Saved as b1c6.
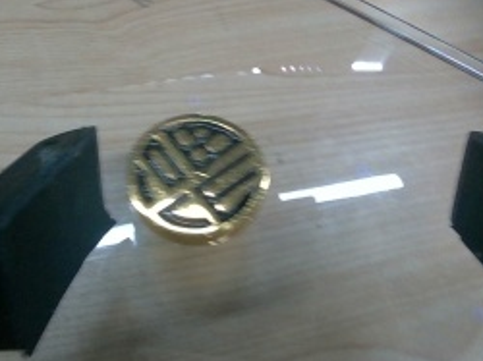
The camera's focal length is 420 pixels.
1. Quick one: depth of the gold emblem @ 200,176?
9.9 centimetres
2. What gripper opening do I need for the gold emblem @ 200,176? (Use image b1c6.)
3.2 centimetres
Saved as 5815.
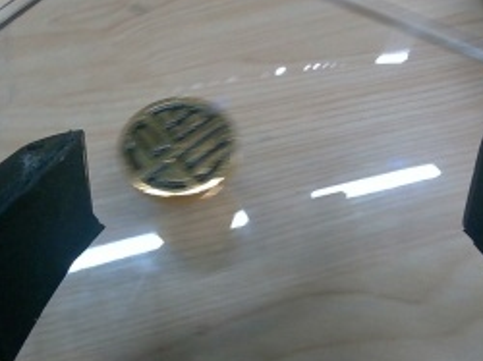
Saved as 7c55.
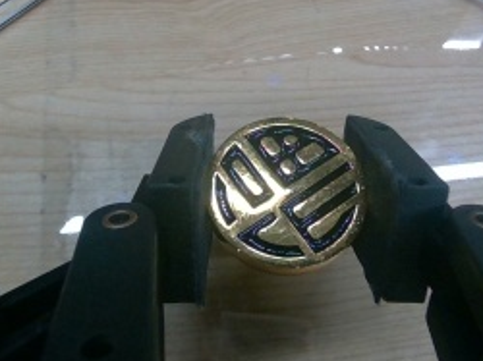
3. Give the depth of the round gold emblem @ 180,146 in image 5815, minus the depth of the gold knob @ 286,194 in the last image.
4.3 centimetres
